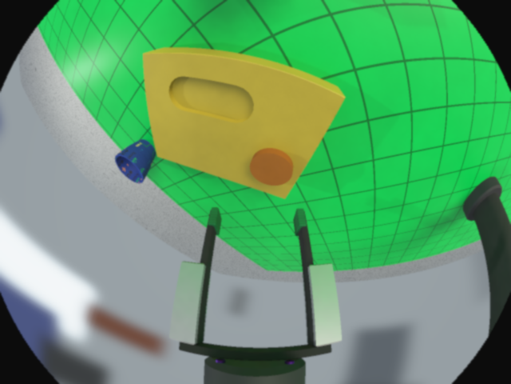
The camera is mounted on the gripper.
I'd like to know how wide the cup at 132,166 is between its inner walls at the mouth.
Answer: 46 millimeters
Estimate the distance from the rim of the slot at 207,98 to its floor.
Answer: 5 millimeters
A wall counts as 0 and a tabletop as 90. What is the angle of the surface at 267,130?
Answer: 90°
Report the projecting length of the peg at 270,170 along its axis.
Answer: 7 millimeters
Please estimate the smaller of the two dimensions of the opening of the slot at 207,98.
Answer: 29 millimeters
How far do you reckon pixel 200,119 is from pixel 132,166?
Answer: 153 millimeters
